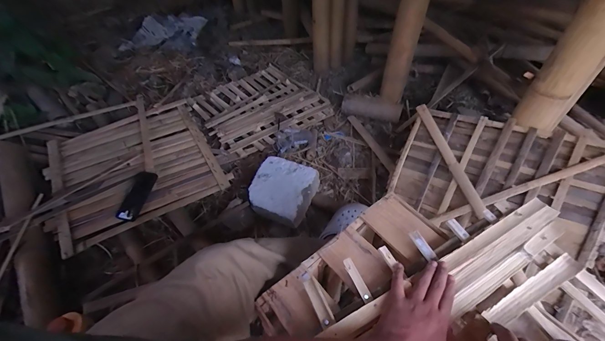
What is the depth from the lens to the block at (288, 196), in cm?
95.3
